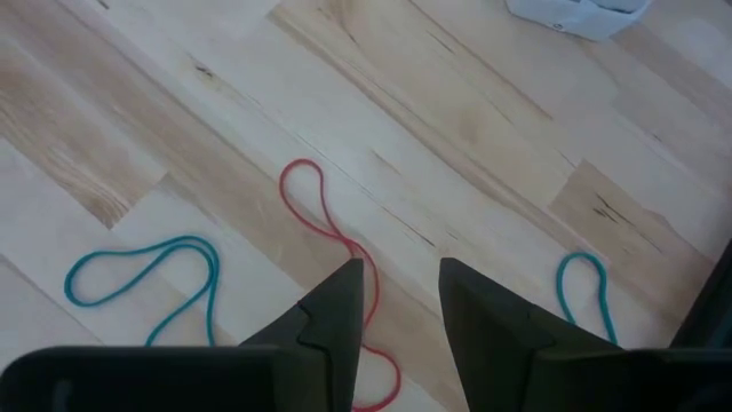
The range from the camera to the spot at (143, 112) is 215 millimetres.
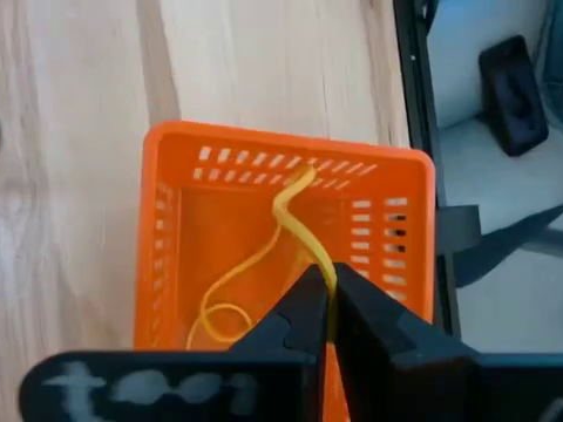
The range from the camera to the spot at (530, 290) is 1303 millimetres.
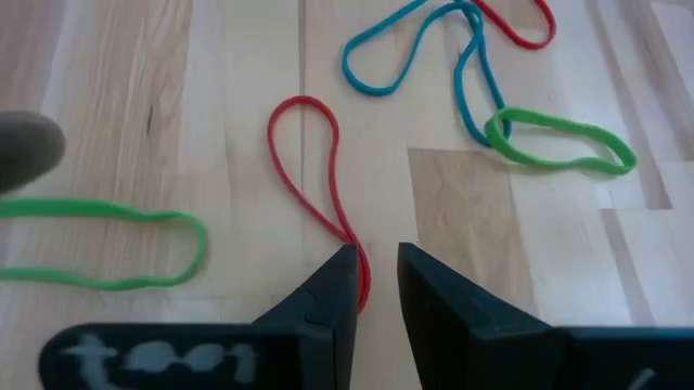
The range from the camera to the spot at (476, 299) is 70 millimetres.
